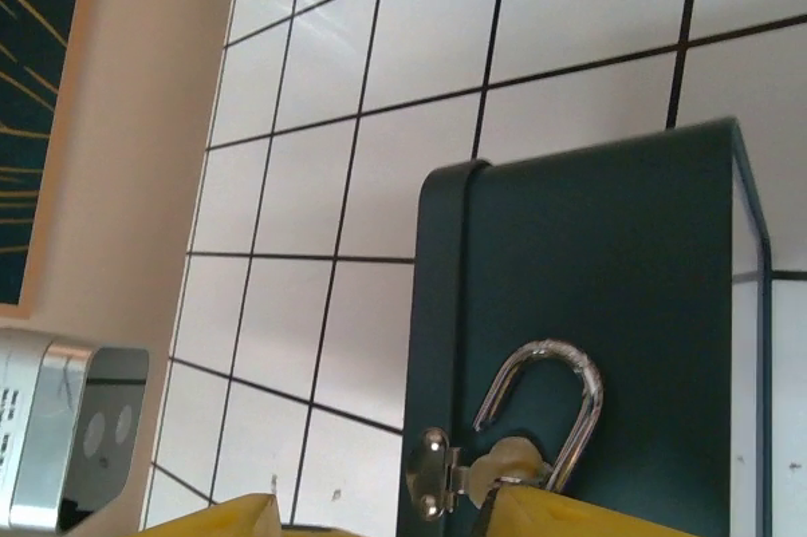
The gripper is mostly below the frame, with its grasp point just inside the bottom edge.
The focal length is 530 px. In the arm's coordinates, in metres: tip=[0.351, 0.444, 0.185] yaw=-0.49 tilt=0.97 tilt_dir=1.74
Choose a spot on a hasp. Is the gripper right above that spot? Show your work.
Hasp: at (429, 474)
Where the gripper would land: (496, 504)
Gap right in the picture ≈ -0.019 m
Gap up in the picture ≈ 0.006 m
Picture right, in the arm's axes = (cos(yaw), sin(yaw)) = (cos(-0.49), sin(-0.49)) = (0.882, -0.471)
Picture up, in the arm's axes = (-sin(yaw), cos(yaw)) = (0.471, 0.882)
Move = gap right × picture right + gap up × picture up = -0.019 × (0.882, -0.471) + 0.006 × (0.471, 0.882) = (-0.014, 0.014) m
Goal = tip + move = (0.351, 0.444) + (-0.014, 0.014) = (0.337, 0.458) m
Distance to move = √((-0.014)² + 0.014²) = 0.01980 m
Lined up (within 0.02 m)? 0.01980 < 0.02, so yes
